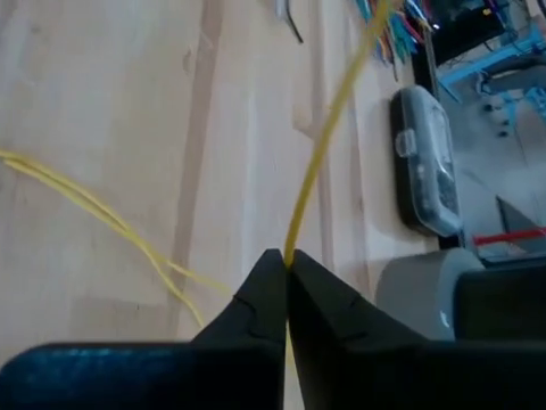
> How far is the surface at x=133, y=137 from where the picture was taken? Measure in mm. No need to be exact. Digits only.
182
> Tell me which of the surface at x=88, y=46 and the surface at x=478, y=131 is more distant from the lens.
surface at x=478, y=131
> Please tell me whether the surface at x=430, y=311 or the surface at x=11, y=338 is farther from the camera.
surface at x=430, y=311
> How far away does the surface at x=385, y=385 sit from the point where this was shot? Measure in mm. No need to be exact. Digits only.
45
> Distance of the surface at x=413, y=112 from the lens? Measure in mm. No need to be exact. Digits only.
377
